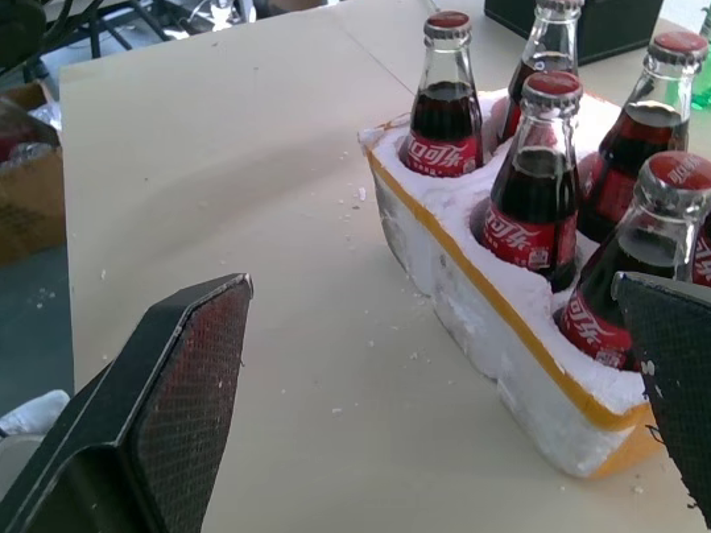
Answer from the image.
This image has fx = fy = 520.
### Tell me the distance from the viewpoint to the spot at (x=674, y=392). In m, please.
about 0.08 meters

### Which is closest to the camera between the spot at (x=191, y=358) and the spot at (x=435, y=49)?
the spot at (x=191, y=358)

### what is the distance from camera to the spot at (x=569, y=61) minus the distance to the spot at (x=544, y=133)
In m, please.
about 0.10 meters

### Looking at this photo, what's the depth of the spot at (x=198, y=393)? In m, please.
about 0.07 meters

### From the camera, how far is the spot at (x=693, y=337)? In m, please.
about 0.08 meters

